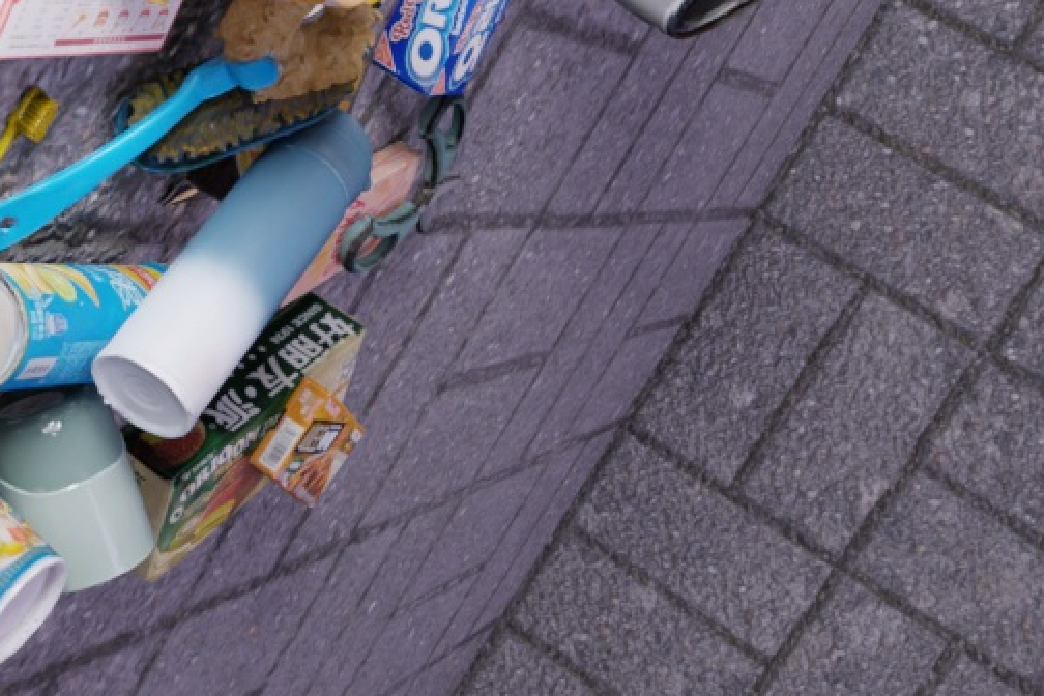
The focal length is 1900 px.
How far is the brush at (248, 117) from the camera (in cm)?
106.0
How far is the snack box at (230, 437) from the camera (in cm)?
140.7
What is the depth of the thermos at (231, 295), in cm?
106.5
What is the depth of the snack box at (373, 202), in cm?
140.2
